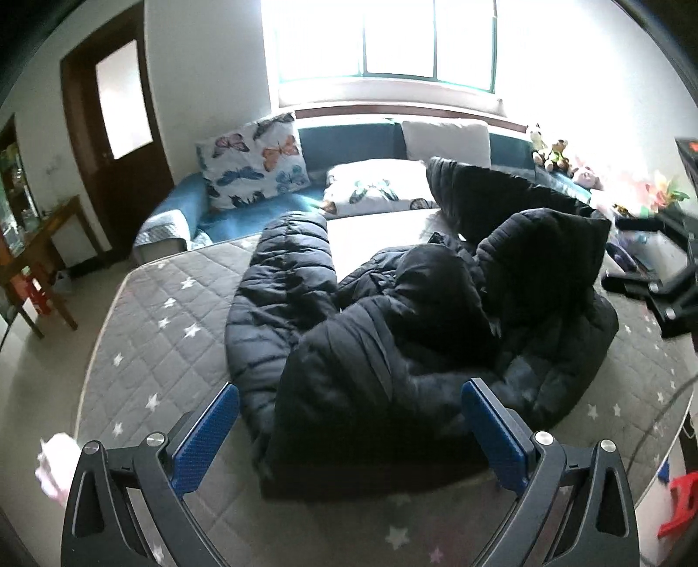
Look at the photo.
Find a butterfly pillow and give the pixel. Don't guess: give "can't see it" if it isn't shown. x=252, y=161
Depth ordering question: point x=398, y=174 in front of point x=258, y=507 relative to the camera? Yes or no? No
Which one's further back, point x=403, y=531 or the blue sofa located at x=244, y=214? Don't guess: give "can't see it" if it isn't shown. The blue sofa located at x=244, y=214
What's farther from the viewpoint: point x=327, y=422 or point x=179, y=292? Point x=179, y=292
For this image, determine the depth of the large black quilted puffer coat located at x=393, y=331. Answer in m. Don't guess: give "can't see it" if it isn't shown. 0.226 metres
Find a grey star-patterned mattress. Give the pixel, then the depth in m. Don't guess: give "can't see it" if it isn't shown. x=165, y=331, 0.375 metres
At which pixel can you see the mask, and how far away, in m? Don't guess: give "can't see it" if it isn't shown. can't see it
